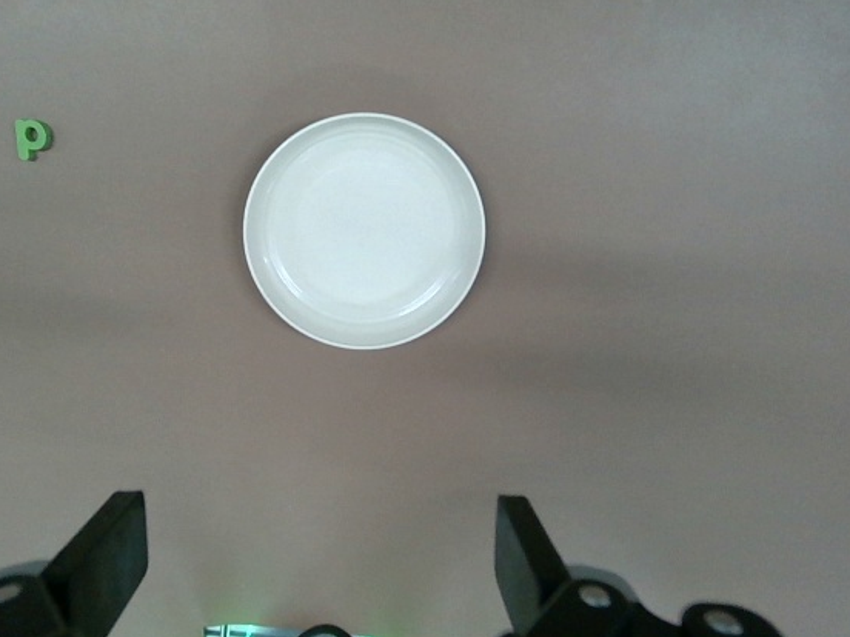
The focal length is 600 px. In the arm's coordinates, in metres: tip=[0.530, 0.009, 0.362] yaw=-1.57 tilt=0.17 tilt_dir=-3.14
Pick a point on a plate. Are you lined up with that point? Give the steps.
Plate: at (364, 228)
Where the gripper would land: (348, 241)
Gap right in the image ~ 0.014 m
Gap up in the image ~ 0.011 m
Image right, in the arm's axes = (cos(yaw), sin(yaw)) = (cos(-1.57), sin(-1.57)) = (0.001, -1.000)
Image up, in the arm's axes = (-sin(yaw), cos(yaw)) = (1.000, 0.001)
Move = gap right * image right + gap up * image up = 0.014 * (0.001, -1.000) + 0.011 * (1.000, 0.001) = (0.011, -0.014) m
Goal = tip + move = (0.530, 0.009) + (0.011, -0.014) = (0.541, -0.005) m
Length of the move = sqrt(0.011**2 + (-0.014)**2) = 0.018 m
Lined up (within 0.02 m)? 0.018 < 0.02, so yes
